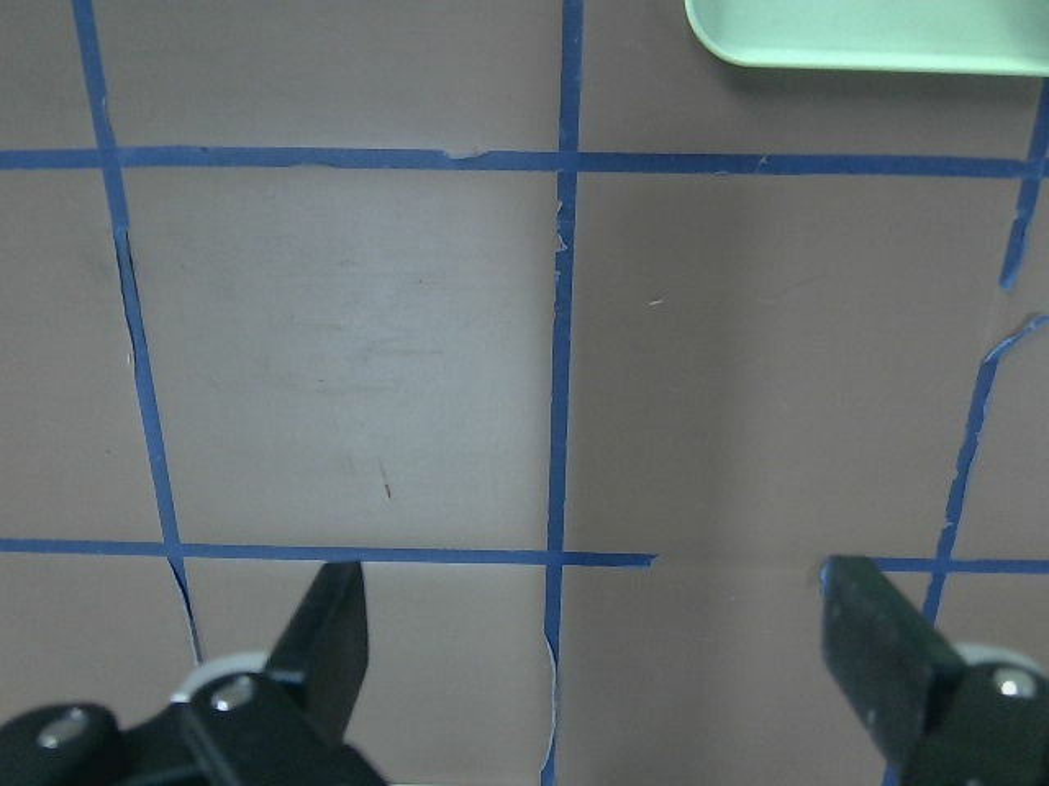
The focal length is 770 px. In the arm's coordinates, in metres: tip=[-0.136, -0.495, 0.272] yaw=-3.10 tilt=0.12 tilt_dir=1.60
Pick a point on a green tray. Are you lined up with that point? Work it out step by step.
Green tray: at (953, 36)
Spot straight below the gripper: (570, 298)
Offset right in the picture ≈ 0.186 m
Offset up in the picture ≈ 0.127 m
Picture right, in the arm's axes = (cos(yaw), sin(yaw)) = (cos(-3.10), sin(-3.10)) = (-0.999, -0.042)
Picture up, in the arm's axes = (-sin(yaw), cos(yaw)) = (0.042, -0.999)
Move = offset right × picture right + offset up × picture up = 0.186 × (-0.999, -0.042) + 0.127 × (0.042, -0.999) = (-0.180, -0.135) m
New position = tip + move = (-0.136, -0.495) + (-0.180, -0.135) = (-0.316, -0.630) m
Length of the move = √((-0.180)² + (-0.135)²) = 0.225 m
Lined up (within 0.02 m)? 0.225 ≥ 0.02, so no
